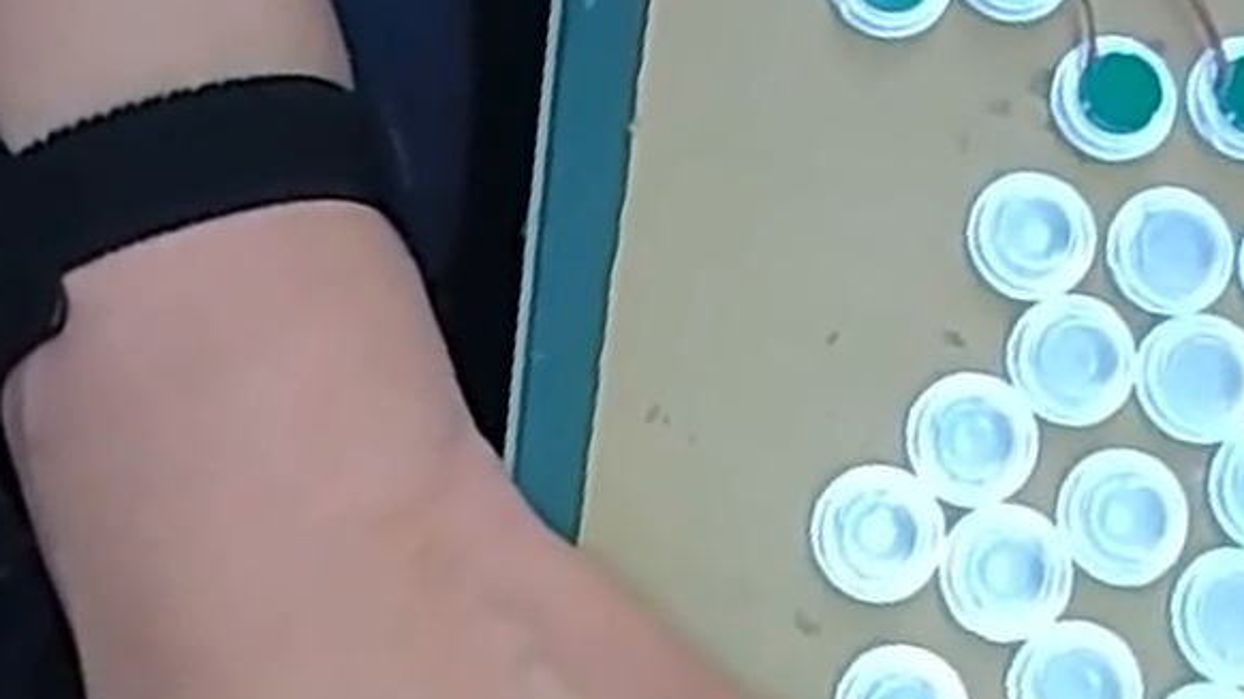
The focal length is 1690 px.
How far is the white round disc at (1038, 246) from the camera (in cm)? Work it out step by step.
Endpoints: (964, 236), (1097, 236)
Actual span ≈ 2.4 cm
Apparent span = 1097 - 964 = 133 px
Distance = focal length × actual span / apparent span = 1690 × 2.4 / 133 = 30.5 cm
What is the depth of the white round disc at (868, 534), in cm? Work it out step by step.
Endpoints: (876, 464), (876, 606)
Actual span ≈ 2.5 cm
Apparent span = 606 - 464 = 142 px
Distance = focal length × actual span / apparent span = 1690 × 2.5 / 142 = 29.8 cm
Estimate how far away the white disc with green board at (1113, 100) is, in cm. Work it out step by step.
Endpoints: (1048, 104), (1178, 104)
Actual span ≈ 2.4 cm
Apparent span = 1178 - 1048 = 130 px
Distance = focal length × actual span / apparent span = 1690 × 2.4 / 130 = 31.2 cm
